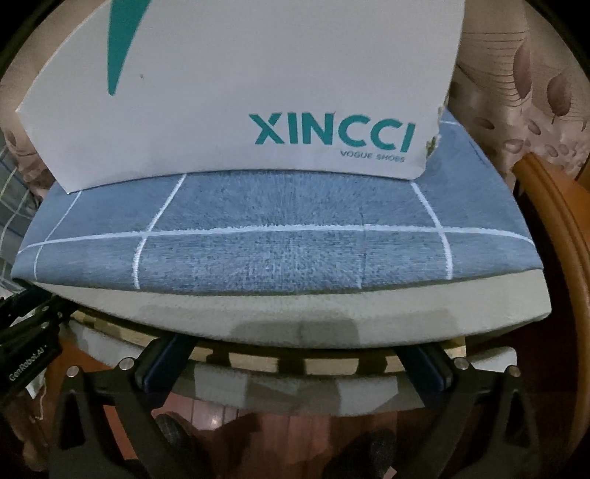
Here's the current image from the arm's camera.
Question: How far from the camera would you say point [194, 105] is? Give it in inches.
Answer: It's roughly 3.4 inches from the lens.

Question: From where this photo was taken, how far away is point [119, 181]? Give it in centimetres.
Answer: 12.3 centimetres or so.

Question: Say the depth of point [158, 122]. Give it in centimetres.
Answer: Close to 9.2 centimetres.

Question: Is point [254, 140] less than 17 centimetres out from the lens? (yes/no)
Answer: yes

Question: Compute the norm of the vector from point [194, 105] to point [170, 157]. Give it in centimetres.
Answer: Approximately 3.9 centimetres.

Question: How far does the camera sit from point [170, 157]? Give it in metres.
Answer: That's 0.112 metres.

